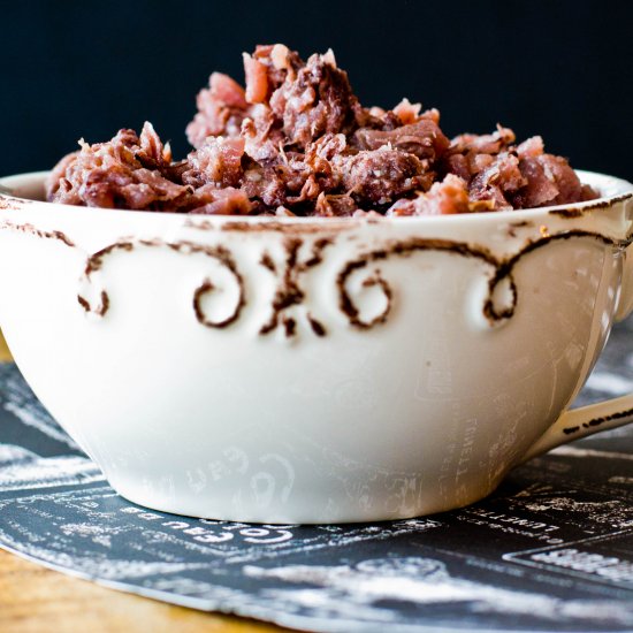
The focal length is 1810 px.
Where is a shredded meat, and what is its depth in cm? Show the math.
Pixel: (313, 154)
Opposite edges: (69, 154), (594, 191)
Size in pixels = √((594 - 69)² + (191 - 154)²) = 526 px
Physical size ≈ 10.0 cm
Depth = focal length × physical size / size in pixels = 1810 × 10.0 / 526 = 34.4 cm
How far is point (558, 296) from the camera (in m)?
0.329
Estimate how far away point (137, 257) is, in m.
0.315
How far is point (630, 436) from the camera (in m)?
0.418
